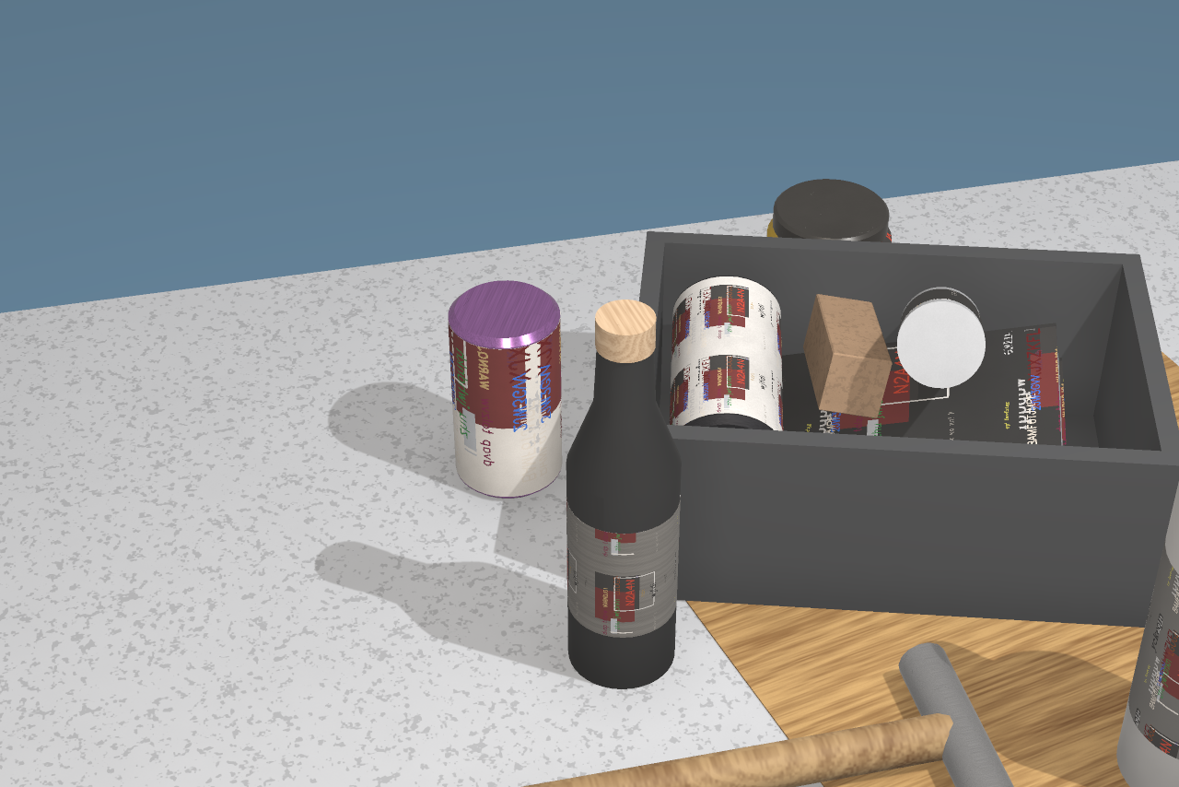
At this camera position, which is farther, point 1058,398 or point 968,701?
point 1058,398

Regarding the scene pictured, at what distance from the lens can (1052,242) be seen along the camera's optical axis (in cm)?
147.4

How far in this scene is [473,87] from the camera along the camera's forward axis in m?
3.315

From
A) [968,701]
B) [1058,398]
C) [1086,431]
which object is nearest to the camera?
[968,701]

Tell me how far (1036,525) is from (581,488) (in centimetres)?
26.1

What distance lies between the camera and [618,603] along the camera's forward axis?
1.090 m

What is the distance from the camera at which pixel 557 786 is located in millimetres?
1041

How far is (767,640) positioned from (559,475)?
0.615ft

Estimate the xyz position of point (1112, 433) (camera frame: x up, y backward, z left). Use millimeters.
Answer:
(-24, -1245, -317)

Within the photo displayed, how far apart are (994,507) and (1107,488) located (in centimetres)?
6.1

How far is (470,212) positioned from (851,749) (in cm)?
203.8

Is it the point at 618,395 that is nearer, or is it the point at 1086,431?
the point at 618,395

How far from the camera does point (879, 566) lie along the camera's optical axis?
1.154 meters

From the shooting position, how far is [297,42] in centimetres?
343.2

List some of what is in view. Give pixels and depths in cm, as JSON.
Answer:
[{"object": "box", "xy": [846, 356], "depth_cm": 115.5}]

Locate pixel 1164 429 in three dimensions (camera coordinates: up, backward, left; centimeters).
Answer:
(-2.0, -111.5, -31.2)

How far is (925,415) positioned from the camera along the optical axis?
120.6cm

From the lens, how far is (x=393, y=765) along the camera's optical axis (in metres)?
1.087
